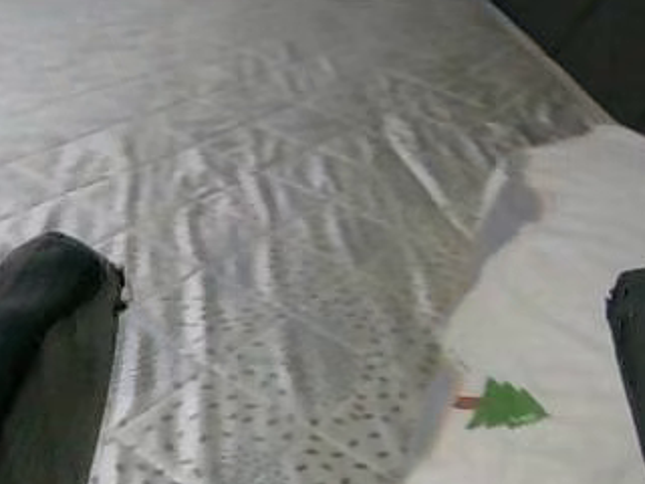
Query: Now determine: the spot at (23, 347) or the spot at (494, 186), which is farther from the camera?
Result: the spot at (494, 186)
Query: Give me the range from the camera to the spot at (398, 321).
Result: roughly 28.3 inches
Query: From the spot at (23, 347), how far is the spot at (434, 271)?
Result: roughly 28.8 inches
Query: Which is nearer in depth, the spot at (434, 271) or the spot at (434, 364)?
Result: the spot at (434, 364)
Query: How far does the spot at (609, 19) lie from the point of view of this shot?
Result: roughly 44.4 inches
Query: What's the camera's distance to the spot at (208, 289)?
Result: roughly 28.6 inches
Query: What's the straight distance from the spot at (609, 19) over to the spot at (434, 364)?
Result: roughly 26.7 inches
